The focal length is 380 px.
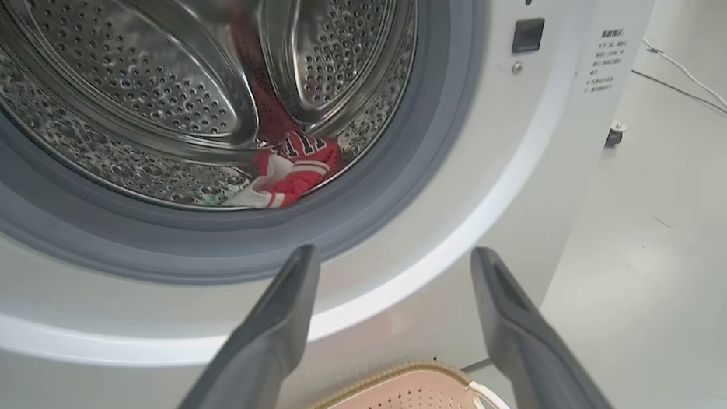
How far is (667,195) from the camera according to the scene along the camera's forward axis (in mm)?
758

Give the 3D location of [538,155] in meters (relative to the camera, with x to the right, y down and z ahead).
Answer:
(0.138, -0.039, 0.289)

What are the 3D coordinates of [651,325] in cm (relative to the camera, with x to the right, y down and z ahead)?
(45.5, 19.3, 56.1)

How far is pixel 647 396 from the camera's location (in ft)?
1.576

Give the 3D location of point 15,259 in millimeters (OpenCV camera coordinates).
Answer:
(-216, 34, 248)

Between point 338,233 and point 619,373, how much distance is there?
18.75 inches

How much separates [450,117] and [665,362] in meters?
0.543

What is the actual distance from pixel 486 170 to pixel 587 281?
45.8 centimetres

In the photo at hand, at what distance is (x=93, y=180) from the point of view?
0.287m

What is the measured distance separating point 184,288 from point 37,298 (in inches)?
3.54

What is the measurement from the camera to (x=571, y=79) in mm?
248

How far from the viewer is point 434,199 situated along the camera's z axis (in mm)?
317

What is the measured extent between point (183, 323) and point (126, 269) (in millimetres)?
73

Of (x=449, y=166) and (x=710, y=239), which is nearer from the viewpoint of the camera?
(x=449, y=166)

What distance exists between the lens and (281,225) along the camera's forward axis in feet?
1.005

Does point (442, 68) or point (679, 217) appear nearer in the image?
point (442, 68)

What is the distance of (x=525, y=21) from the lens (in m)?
0.225

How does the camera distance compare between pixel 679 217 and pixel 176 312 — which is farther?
pixel 679 217

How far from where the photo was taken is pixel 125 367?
1.043 feet

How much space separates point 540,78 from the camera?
257 millimetres

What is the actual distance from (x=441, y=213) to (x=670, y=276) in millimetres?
581
